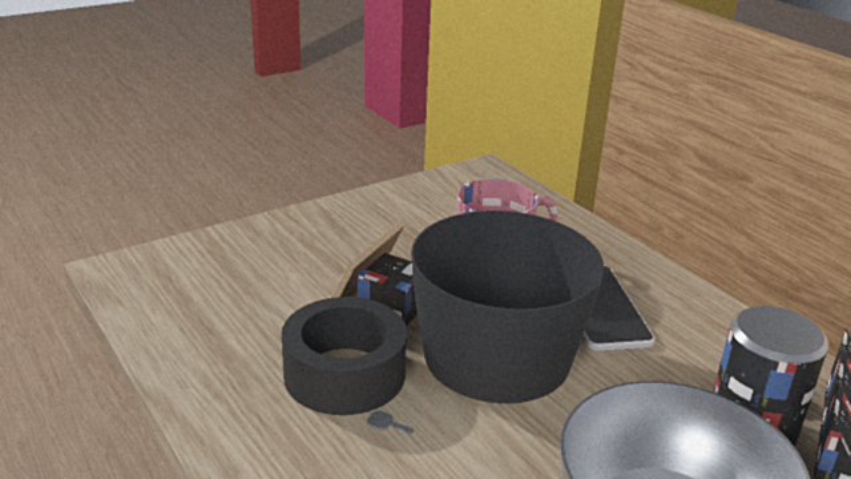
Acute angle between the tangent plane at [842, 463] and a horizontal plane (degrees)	90
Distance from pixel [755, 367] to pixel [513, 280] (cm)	26.3
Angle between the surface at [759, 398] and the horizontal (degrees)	90
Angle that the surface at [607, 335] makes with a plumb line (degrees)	90
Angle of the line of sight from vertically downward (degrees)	60
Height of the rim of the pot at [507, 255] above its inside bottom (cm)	10.1
